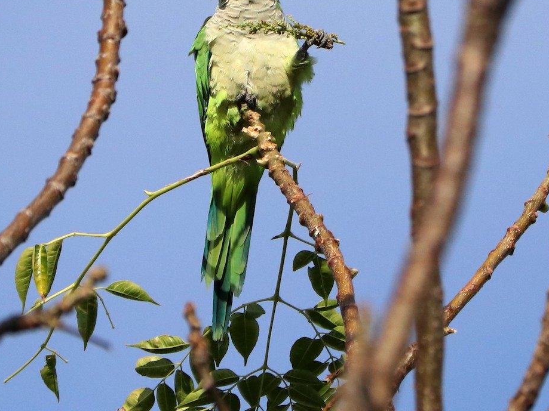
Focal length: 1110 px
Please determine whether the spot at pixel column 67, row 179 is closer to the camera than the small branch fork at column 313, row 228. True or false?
true

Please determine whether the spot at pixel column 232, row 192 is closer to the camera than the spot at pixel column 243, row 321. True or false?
false

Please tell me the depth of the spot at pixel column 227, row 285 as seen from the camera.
35.4 in

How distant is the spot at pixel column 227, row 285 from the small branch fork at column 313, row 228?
8.2 in

